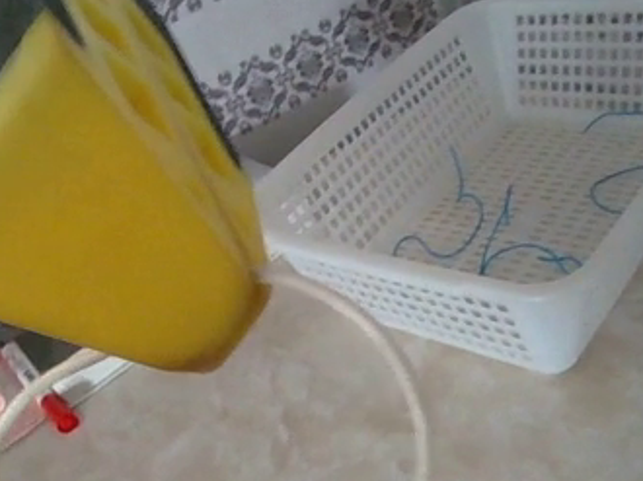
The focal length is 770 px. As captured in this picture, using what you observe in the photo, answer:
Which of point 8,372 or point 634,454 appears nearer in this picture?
point 634,454

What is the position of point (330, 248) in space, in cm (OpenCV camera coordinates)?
(0.5, 0.5, 45.9)

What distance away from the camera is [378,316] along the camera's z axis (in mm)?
532

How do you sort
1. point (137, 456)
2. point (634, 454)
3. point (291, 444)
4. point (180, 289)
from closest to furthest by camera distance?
1. point (180, 289)
2. point (634, 454)
3. point (291, 444)
4. point (137, 456)

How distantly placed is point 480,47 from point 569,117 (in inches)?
3.93

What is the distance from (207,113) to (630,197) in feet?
1.655

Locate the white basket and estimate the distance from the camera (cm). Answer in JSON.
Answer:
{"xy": [435, 310], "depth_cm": 46.6}

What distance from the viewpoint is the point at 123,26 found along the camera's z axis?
0.113 meters

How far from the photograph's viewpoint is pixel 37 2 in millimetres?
83

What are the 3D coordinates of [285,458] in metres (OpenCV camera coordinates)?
(-0.023, 0.139, 0.479)

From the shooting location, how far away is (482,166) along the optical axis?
663 millimetres

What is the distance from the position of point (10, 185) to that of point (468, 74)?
2.093 ft

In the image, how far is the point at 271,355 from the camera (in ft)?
1.852

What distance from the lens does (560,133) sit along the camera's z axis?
2.185ft

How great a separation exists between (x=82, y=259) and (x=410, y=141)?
567 mm

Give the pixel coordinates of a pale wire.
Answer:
[417, 417]

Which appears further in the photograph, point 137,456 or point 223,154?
point 137,456

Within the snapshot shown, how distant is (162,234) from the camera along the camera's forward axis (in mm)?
89

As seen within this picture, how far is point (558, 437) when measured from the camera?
16.87 inches
